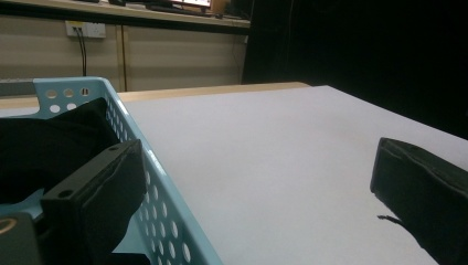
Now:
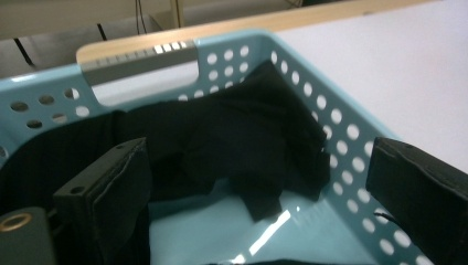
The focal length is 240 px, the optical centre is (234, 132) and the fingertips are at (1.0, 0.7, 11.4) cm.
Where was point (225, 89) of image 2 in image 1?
[57, 116]
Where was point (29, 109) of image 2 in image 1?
out of view
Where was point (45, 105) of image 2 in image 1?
out of view
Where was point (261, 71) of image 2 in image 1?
[88, 103]
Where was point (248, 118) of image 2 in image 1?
[62, 134]
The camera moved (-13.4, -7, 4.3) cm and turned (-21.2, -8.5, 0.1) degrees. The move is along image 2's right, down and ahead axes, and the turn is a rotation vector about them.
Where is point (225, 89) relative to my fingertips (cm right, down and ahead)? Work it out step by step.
Same point in image 1: (57, 116)
Lens distortion: small
With the camera's turn undone = (57, 116) rotated by (21.2, 8.5, -0.1) degrees = (94, 27)
Shift in x = 94 - 225 = -131 px
Pixels from centre = 94 - 234 = -140 px
Depth = (focal length × move right - pixels from centre × move ahead) / shift = (240 × (-13.4) - (-140) × 4.3) / (-131) = (-3216 - (-602)) / (-131) = -2614 / (-131) = 20.0 cm
Right of the camera = (x - centre x) × depth / focal length = (225 - 234) × 20.0 / 240 = -0.8 cm
Down from the camera = (y - centre y) × depth / focal length = (89 - 132) × 20.0 / 240 = -3.6 cm
From the fingertips = (right, down, depth) - fingertips = (-0.8, -3.6, 20.0) - (1.0, 0.7, 11.4) = (-1.8, -4.3, 8.6) cm
Would closing now pinch that exact spot? no
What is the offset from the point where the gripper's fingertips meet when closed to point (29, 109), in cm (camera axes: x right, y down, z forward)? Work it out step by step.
Same point in image 1: out of view, so can't triangulate
Depth ≈ 15.3 cm
Right of the camera = (x - centre x) × depth / focal length = (29 - 234) × 15.3 / 240 = -13.1 cm
Down from the camera = (y - centre y) × depth / focal length = (109 - 132) × 15.3 / 240 = -1.5 cm
From the fingertips = (right, down, depth) - fingertips = (-13.1, -1.5, 15.3) - (1.0, 0.7, 11.4) = (-14.1, -2.2, 3.9) cm
Would closing now pinch that exact spot? no
